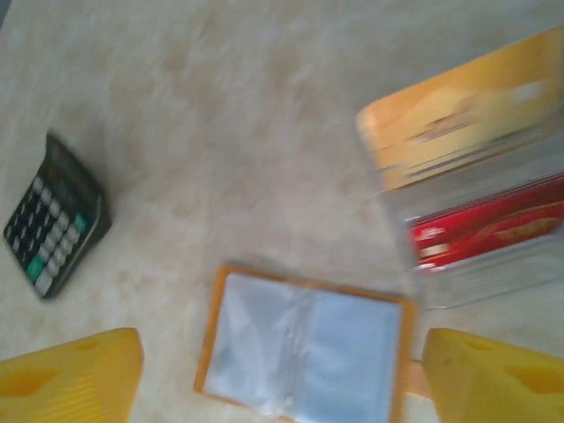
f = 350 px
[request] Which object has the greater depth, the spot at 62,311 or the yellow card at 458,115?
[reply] That's the spot at 62,311.
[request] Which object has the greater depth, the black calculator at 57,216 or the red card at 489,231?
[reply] That's the black calculator.
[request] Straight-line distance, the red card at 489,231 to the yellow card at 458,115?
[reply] About 7.0cm, straight-line.
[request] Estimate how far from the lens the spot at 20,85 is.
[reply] About 47.3cm.
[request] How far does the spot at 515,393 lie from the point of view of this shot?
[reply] I'd estimate 6.0cm.
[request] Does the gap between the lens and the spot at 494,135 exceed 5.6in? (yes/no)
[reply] yes
